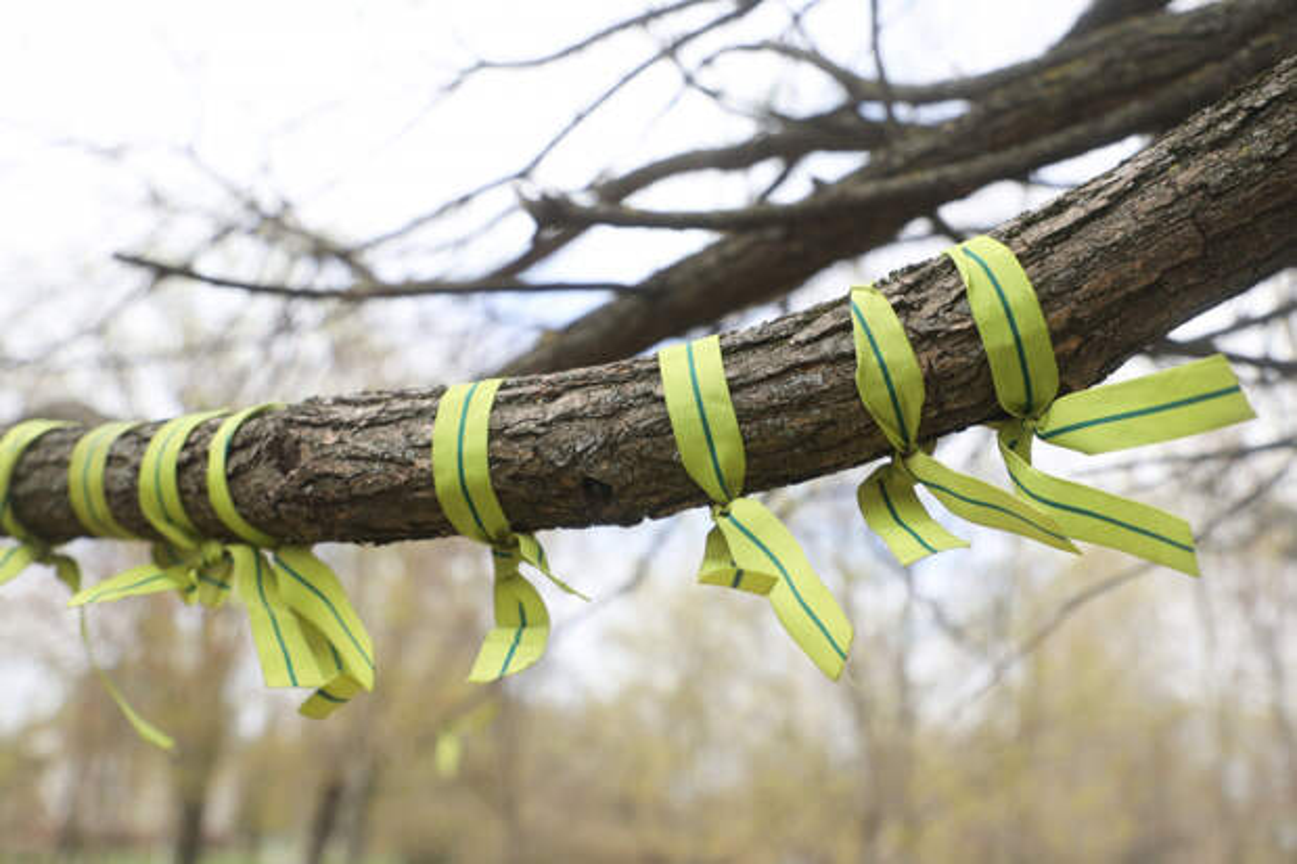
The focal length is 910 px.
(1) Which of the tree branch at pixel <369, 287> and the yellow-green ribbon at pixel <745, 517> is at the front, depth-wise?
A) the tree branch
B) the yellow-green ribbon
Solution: B
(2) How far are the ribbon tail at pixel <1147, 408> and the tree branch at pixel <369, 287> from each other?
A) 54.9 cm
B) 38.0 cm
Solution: A
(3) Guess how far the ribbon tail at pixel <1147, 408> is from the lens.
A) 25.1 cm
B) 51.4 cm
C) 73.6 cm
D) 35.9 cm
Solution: D
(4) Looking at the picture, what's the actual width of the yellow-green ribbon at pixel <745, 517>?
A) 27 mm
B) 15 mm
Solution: A
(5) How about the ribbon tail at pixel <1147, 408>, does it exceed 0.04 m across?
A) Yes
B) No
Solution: B
